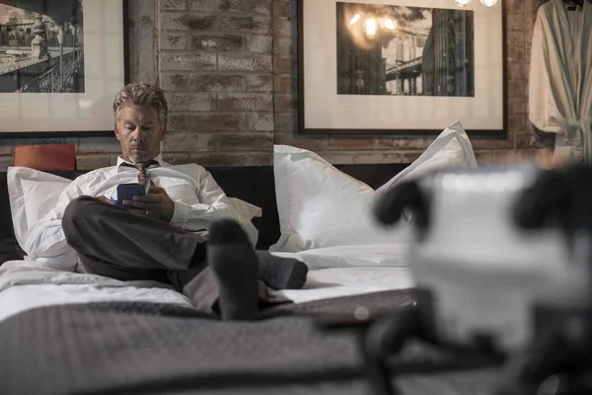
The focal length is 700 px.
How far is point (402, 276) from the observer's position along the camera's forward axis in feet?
6.81

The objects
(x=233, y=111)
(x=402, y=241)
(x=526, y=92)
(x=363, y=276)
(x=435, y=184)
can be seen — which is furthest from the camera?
(x=526, y=92)

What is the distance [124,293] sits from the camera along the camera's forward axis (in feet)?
5.94

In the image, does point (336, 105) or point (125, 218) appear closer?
point (125, 218)

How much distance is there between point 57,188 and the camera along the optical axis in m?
2.68

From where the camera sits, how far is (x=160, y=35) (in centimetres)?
300

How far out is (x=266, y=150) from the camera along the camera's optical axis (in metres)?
3.16

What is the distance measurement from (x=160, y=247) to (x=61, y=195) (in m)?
0.88

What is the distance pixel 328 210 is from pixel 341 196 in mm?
86

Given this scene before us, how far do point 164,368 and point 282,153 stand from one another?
75.7 inches

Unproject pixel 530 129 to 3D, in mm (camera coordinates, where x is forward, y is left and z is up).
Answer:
(3736, -1254, 362)

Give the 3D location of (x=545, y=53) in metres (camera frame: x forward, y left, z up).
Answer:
(3.56, -1.27, 0.73)

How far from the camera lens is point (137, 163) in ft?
8.77

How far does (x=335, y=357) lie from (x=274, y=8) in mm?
2503

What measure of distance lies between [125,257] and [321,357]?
1.04 metres

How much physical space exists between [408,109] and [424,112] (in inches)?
3.5

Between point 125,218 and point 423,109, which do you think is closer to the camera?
point 125,218

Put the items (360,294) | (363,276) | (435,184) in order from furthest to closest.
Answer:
(363,276), (360,294), (435,184)

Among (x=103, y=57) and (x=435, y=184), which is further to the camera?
(x=103, y=57)

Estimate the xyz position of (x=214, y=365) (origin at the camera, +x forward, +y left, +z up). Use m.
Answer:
(1.01, 0.12, -0.24)

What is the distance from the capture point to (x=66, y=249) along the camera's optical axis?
2250 millimetres

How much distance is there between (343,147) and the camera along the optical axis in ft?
11.1

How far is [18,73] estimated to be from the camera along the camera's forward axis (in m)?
2.91
